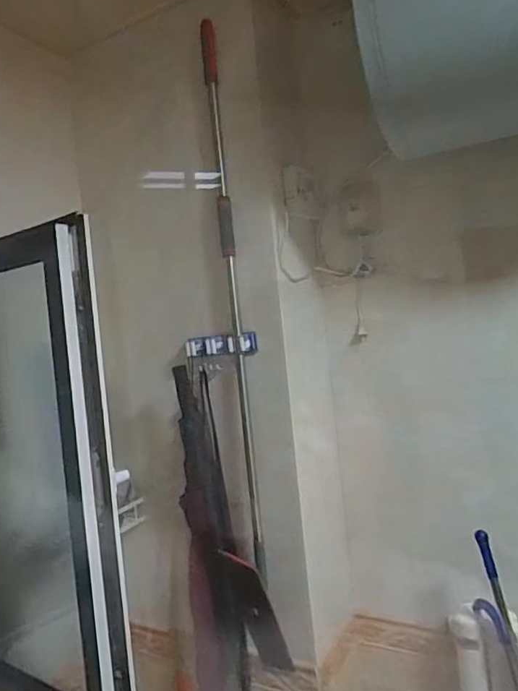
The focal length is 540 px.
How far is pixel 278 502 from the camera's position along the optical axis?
1.25 metres

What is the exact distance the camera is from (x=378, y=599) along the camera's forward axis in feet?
4.75

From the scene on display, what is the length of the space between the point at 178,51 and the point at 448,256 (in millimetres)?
970

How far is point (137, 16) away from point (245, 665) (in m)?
1.65

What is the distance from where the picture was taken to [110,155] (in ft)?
4.63

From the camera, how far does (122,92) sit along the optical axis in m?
1.37

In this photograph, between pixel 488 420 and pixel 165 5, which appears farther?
pixel 488 420

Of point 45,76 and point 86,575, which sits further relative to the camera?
point 45,76

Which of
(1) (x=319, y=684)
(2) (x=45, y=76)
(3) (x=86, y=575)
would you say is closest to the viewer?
(3) (x=86, y=575)

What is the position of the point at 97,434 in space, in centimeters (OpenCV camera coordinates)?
(-29.2, 15.9, 96.2)

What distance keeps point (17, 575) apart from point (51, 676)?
0.733ft

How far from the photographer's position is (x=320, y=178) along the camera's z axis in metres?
1.40

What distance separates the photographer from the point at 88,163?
1.44m

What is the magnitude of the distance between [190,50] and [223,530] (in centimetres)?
117.3

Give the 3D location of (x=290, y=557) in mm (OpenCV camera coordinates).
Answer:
(70, 484, 1249)

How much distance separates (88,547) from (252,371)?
1.674 ft

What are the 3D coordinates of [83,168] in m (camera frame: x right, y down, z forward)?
(-0.486, -0.489, 1.450)

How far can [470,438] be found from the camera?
1591 mm

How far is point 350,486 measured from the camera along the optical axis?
57.26 inches

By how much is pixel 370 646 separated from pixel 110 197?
1.38 m

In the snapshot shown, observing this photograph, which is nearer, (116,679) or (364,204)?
(116,679)

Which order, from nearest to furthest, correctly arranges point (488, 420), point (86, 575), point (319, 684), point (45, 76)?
point (86, 575) → point (319, 684) → point (45, 76) → point (488, 420)

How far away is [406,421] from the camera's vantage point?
135.1 centimetres
